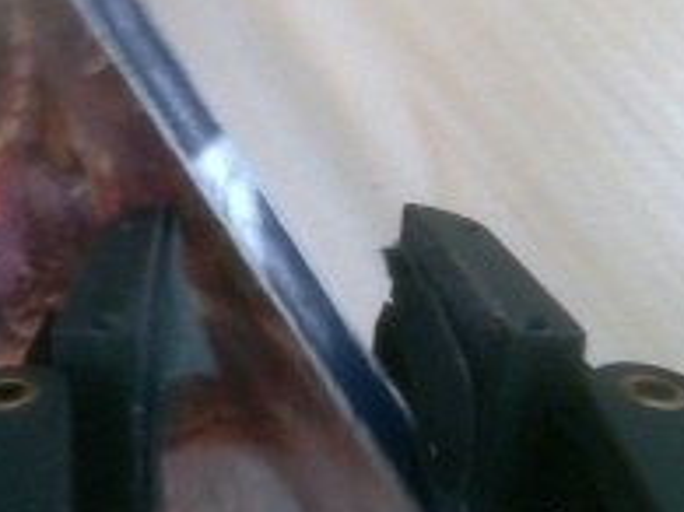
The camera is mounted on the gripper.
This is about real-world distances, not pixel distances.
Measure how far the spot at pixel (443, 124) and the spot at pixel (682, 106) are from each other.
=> 7.1cm.
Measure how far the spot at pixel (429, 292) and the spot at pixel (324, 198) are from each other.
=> 10.9cm.
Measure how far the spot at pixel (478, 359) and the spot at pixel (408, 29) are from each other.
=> 16.4cm.
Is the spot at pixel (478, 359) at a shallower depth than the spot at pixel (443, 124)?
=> Yes.
